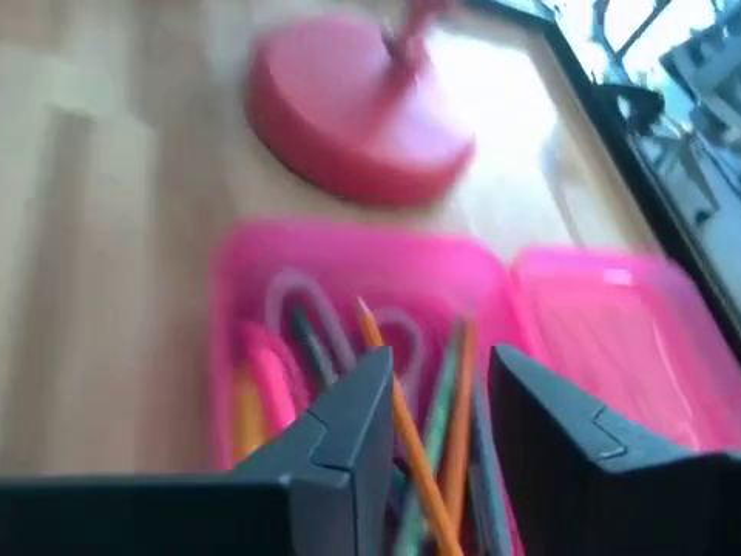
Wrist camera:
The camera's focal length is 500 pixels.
State whether the orange pencil at pixel x=459, y=442 appears left or right of the gripper.
right
how far to strafe and how far to raise or lower to aim at the teal pencil at pixel x=440, y=416
Answer in mm. No need to be exact. Just the number. Use signs: + is right and down.
[10, 71]
Does the TCP fall short of the orange pencil at pixel x=459, y=442 after 130 millimeters along its heading? Answer yes or no.
No
what's the forward distance to the teal pencil at pixel x=440, y=416 from the fingertips along the gripper's pointing direction
Answer in mm. No need to be exact. Just the number.
80
